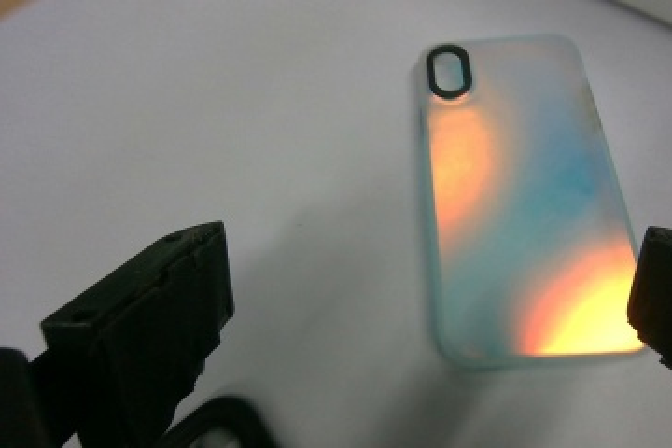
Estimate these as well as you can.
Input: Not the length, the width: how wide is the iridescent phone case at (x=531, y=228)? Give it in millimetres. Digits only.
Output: 81
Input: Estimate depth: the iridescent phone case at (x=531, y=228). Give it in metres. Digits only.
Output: 0.166
